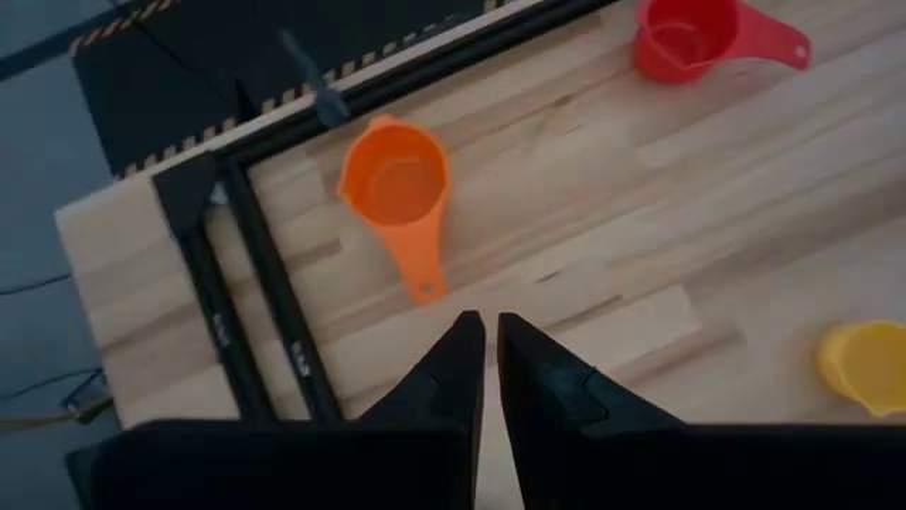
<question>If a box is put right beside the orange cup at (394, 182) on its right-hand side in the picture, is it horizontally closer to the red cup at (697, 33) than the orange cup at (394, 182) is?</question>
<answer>yes</answer>
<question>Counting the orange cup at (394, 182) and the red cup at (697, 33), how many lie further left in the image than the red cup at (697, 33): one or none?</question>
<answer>one</answer>
